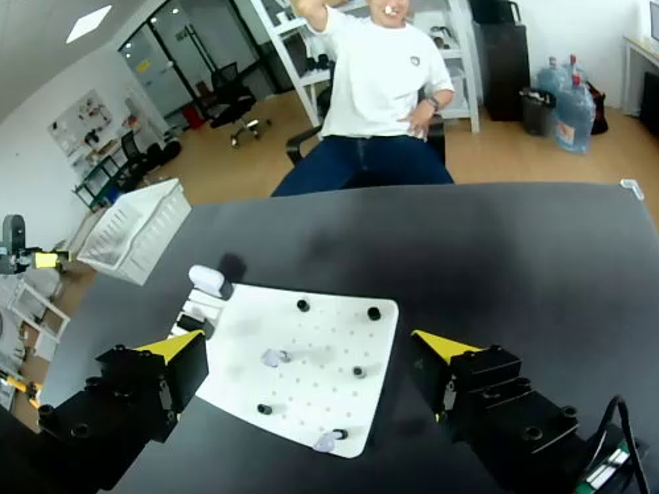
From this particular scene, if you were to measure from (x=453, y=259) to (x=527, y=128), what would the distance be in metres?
1.80

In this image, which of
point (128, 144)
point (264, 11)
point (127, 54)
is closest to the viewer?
point (264, 11)

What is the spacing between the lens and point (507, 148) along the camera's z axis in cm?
138.7

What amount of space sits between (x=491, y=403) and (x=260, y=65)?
393.5 cm

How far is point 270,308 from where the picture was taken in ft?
1.06

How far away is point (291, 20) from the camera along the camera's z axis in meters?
1.27

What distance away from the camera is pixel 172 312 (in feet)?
1.26

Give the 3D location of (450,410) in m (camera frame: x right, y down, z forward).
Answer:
(0.037, 0.050, 0.069)

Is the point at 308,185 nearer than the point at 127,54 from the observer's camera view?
Yes

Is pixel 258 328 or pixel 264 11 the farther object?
pixel 264 11

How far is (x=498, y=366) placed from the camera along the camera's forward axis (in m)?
0.07

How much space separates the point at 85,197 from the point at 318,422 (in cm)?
385.2

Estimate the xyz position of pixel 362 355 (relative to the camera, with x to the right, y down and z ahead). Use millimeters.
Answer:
(32, 103, 249)

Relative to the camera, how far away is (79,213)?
2.46 m

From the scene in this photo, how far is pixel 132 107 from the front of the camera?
2.98 meters

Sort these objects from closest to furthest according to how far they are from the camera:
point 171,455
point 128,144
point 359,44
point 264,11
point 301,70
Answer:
point 171,455, point 359,44, point 264,11, point 301,70, point 128,144

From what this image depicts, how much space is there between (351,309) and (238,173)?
222.7 cm

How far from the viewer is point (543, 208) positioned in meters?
0.28

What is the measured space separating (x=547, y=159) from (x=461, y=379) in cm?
179.9

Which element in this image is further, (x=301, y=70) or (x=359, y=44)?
(x=301, y=70)

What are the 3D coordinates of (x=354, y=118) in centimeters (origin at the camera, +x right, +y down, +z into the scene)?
(9.0, -44.4, 89.4)

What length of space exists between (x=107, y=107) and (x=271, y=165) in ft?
9.56

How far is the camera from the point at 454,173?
55.65 inches
